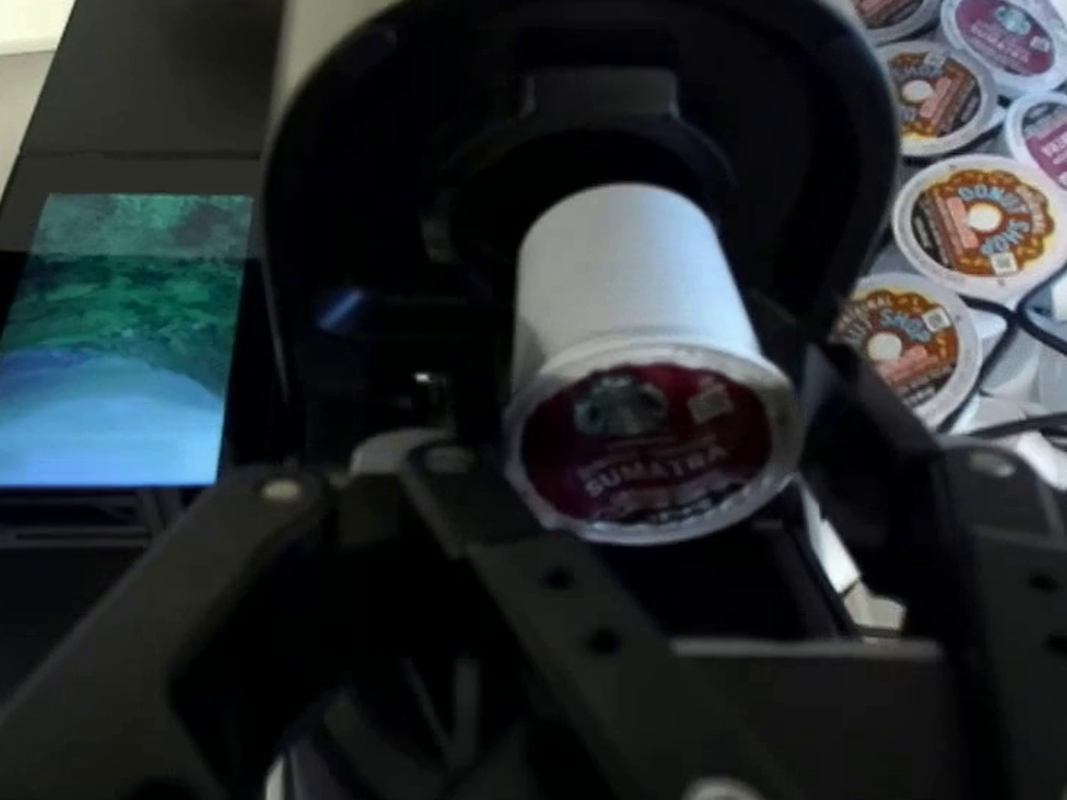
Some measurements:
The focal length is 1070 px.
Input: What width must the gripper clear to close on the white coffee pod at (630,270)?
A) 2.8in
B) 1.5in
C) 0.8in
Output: B)
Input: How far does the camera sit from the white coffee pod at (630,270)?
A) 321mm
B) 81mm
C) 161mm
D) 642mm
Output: C)
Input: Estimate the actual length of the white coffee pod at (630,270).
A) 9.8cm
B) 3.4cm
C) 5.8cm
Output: C)
